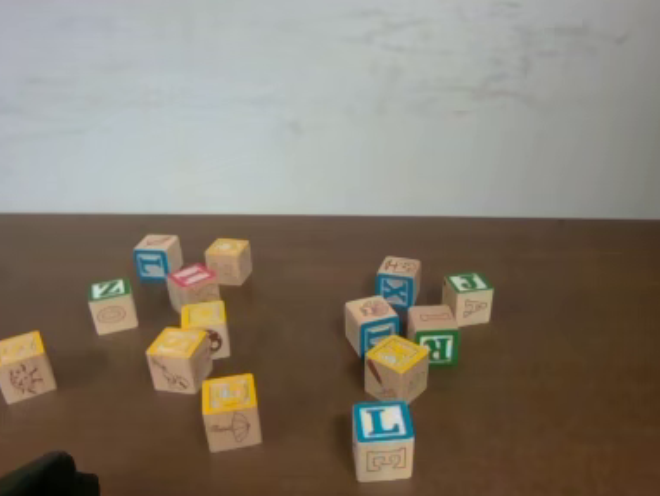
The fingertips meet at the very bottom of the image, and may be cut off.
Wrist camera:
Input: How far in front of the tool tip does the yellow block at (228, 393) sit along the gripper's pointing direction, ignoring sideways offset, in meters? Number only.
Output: 0.20
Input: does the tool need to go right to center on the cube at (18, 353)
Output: nope
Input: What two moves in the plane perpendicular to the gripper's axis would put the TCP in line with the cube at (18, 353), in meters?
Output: left 0.23, then down 0.12
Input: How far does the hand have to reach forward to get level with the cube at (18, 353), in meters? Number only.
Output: 0.24
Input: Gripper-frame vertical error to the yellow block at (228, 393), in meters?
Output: down 0.12
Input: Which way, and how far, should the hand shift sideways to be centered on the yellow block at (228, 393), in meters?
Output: left 0.08
